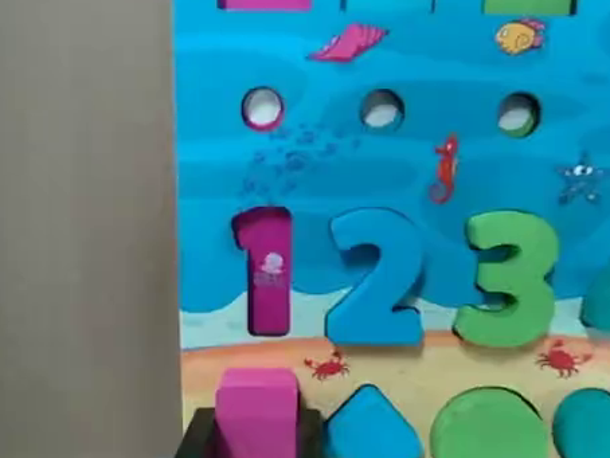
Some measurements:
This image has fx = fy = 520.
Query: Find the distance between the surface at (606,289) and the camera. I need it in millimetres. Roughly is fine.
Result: 149
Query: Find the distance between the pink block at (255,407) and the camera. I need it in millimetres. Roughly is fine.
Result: 143
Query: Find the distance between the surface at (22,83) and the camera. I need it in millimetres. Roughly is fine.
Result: 149
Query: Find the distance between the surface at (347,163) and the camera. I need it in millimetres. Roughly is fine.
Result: 146
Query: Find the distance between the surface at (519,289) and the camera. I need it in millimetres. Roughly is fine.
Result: 148
